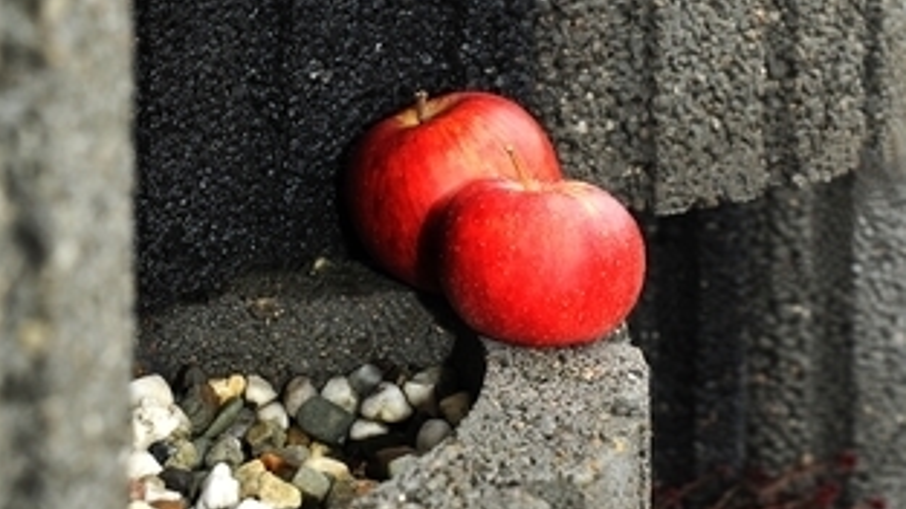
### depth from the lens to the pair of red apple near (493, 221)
about 1142 mm

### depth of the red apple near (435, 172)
about 1205 mm

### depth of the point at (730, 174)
about 1287 mm

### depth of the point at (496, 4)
about 1260 mm

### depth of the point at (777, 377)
about 1485 mm

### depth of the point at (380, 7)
about 1266 mm

